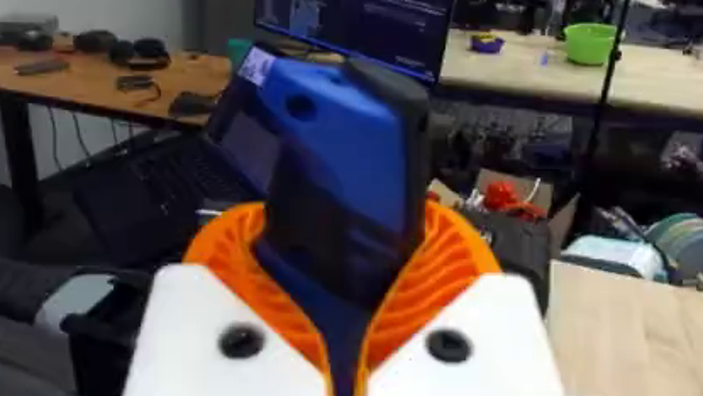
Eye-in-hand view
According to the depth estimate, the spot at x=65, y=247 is two hundred thirty-three centimetres from the camera.
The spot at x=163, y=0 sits three hundred twenty-one centimetres from the camera.
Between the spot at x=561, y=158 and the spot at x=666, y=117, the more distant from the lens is the spot at x=561, y=158.
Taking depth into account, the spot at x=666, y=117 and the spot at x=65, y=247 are two hundred fifteen centimetres apart.
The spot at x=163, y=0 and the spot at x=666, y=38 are four hundred sixty-nine centimetres apart.
